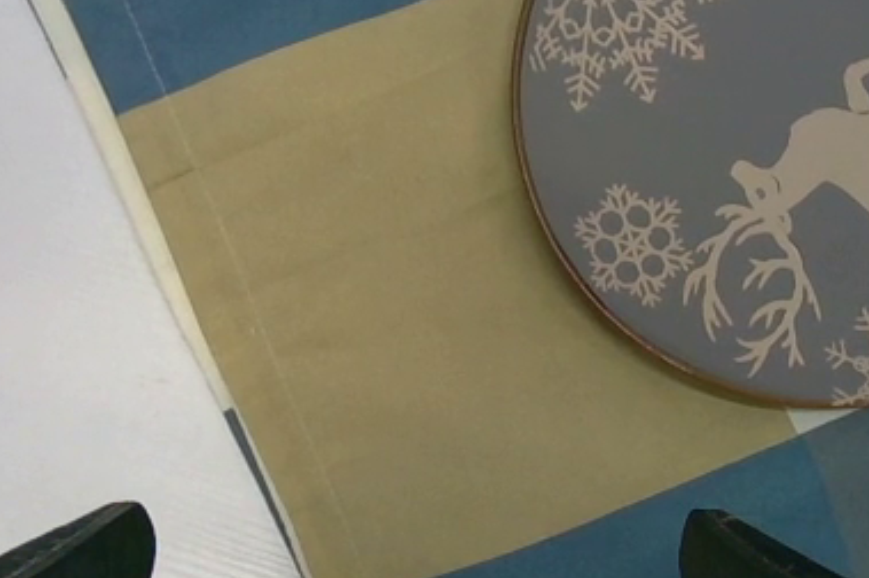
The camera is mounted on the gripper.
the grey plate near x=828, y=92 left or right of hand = right
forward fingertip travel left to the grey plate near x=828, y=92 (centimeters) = 20.8
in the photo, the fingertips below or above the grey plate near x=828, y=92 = below
